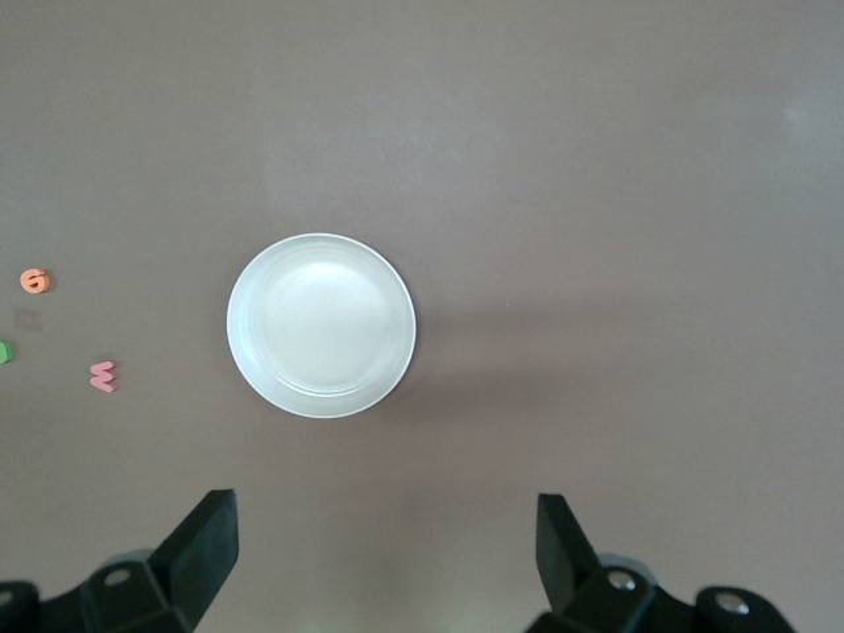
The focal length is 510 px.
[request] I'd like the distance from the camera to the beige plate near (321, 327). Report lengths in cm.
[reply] Approximately 55 cm.
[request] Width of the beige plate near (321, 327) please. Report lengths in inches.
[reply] 8 in
